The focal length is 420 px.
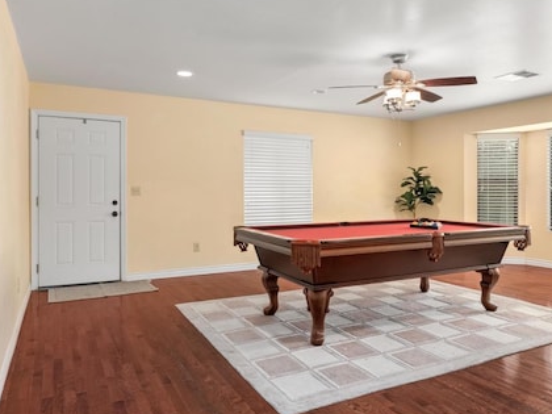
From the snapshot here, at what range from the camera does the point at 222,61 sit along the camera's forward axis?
13.6ft

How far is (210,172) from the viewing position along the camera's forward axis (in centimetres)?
605

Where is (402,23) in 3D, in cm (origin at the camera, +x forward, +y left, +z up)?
(321, -99, 144)

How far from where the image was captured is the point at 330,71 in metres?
4.54

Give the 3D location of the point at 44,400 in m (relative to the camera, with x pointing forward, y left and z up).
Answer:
(2.48, 1.34, -1.11)

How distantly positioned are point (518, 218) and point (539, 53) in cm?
364

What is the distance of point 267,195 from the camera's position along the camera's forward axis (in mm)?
6541

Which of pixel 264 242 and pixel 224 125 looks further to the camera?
pixel 224 125

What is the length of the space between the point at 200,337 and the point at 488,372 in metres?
2.13

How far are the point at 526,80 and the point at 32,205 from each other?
6058 mm

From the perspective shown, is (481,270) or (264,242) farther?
(481,270)

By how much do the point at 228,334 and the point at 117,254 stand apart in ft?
8.44

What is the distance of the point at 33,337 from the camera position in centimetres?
349

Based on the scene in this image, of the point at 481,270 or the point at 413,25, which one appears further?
the point at 481,270

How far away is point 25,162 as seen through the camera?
186 inches

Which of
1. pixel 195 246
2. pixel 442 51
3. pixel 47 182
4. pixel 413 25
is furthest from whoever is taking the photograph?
pixel 195 246

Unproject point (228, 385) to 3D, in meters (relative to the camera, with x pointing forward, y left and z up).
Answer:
(2.67, 0.30, -1.11)

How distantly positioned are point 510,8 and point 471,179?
448cm

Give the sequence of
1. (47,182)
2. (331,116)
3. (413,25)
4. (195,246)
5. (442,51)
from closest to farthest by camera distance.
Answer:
1. (413,25)
2. (442,51)
3. (47,182)
4. (195,246)
5. (331,116)

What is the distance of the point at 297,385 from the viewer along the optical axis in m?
2.64

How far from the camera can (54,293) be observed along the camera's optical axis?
191 inches

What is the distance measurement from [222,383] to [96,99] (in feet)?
13.3

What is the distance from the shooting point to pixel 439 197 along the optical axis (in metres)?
7.44
